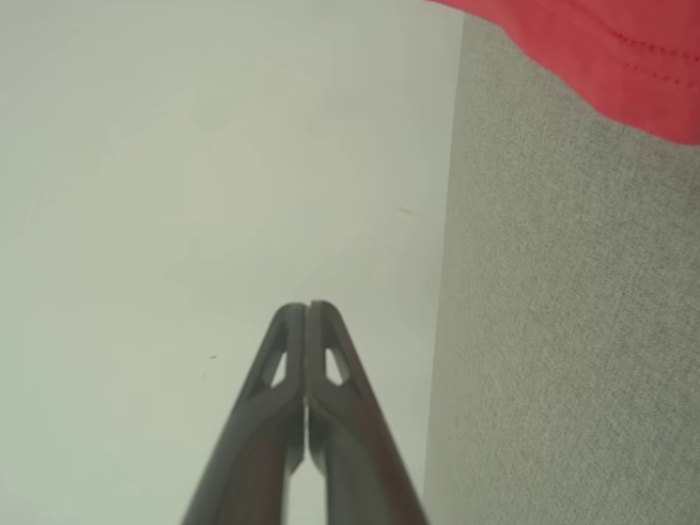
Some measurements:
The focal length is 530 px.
How far back from the lens is the surface at (421, 306)?
About 626 mm.
camera to the surface at (25, 366) distance pls
About 614 mm.
Pick the farther one: the surface at (120, 251) or the surface at (576, 166).
The surface at (120, 251).
which of the surface at (660, 219) and the surface at (13, 449) does the camera see from farther away
The surface at (13, 449).
The surface at (233, 296) is how far from the camera?
About 608 mm.
Length of the straight line joining the surface at (233, 296) and the surface at (660, 219)?
About 485 mm.
Give me the direct distance from the surface at (421, 306) to the surface at (25, 366).
About 490 mm.
